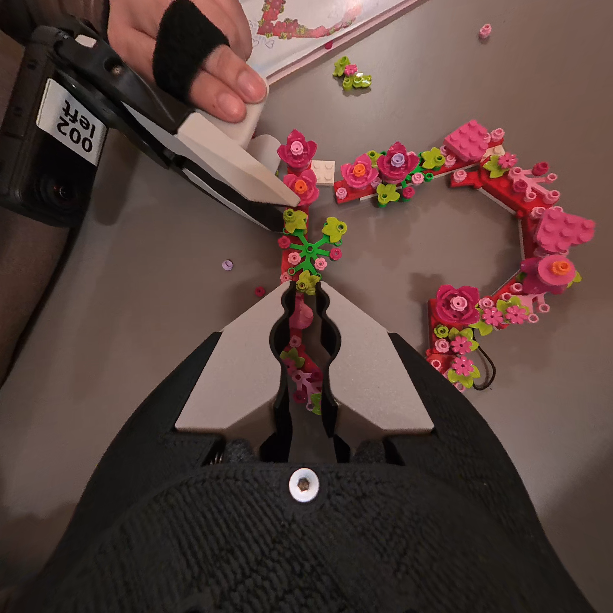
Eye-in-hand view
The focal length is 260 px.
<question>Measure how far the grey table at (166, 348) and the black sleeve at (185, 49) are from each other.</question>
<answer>around 177 mm</answer>
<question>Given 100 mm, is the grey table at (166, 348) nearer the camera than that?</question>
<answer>nope</answer>
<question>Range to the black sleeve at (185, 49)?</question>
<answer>around 125 mm</answer>
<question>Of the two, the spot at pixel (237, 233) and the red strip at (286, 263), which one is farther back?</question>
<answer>the spot at pixel (237, 233)</answer>
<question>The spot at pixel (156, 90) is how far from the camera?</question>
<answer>around 122 mm</answer>
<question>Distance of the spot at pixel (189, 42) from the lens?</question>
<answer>around 125 mm</answer>
